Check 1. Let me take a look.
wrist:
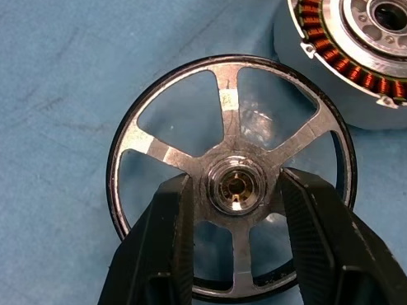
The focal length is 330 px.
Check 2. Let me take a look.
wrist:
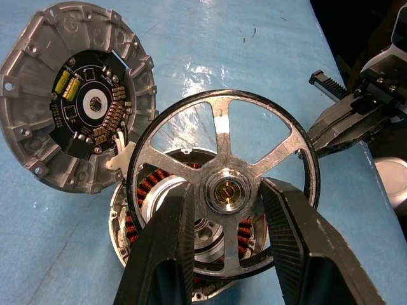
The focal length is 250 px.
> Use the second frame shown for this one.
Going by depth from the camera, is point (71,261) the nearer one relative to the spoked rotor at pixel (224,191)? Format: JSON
{"value": false}
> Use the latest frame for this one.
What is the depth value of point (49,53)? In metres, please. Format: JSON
{"value_m": 0.105}
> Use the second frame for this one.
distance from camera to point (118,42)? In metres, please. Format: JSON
{"value_m": 0.132}
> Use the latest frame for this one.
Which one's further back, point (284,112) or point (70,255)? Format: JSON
{"value": "point (70,255)"}
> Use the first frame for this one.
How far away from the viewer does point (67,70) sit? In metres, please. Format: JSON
{"value_m": 0.150}
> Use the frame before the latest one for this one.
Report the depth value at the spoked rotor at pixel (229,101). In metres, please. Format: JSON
{"value_m": 0.101}
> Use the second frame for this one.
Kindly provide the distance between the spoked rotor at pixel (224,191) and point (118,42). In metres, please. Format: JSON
{"value_m": 0.098}
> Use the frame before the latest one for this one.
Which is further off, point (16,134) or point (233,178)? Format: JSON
{"value": "point (16,134)"}
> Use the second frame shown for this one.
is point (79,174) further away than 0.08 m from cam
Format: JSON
{"value": true}
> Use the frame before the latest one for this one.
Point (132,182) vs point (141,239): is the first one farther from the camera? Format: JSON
{"value": true}
